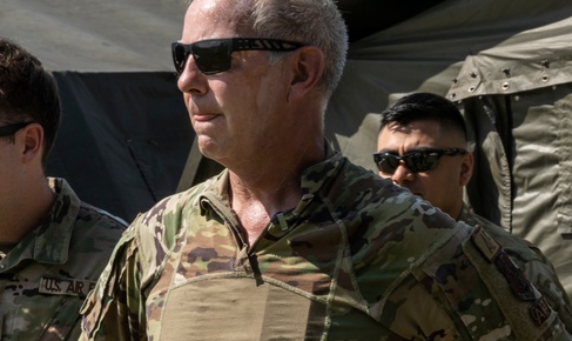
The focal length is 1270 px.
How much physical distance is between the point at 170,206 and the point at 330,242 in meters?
0.40

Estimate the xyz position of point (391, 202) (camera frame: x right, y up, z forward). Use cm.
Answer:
(20, -6, 243)

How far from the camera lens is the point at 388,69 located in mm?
6327

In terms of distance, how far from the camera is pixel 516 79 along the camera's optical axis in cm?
591

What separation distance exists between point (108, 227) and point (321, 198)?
111cm

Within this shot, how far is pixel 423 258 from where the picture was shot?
7.70ft

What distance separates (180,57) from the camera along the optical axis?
248 cm

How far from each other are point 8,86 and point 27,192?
11.1 inches

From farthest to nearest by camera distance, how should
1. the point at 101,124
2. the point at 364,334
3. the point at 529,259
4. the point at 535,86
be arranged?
the point at 101,124, the point at 535,86, the point at 529,259, the point at 364,334

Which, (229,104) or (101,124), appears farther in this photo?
(101,124)

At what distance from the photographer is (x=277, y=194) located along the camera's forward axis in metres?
2.50

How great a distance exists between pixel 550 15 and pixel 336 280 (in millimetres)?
3832

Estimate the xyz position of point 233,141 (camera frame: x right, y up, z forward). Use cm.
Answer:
(-10, 5, 244)

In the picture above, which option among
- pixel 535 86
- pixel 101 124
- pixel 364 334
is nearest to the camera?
pixel 364 334

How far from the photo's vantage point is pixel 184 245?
250cm

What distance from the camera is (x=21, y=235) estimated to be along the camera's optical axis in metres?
3.36

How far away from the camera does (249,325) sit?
2.35 metres

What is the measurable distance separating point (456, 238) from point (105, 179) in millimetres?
8293

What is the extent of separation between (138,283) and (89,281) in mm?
707

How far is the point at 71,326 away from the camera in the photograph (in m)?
3.23

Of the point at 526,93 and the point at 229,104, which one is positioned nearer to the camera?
the point at 229,104

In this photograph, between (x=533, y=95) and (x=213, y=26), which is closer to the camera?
(x=213, y=26)

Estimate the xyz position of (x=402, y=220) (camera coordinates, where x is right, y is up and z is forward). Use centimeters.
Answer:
(22, -9, 239)
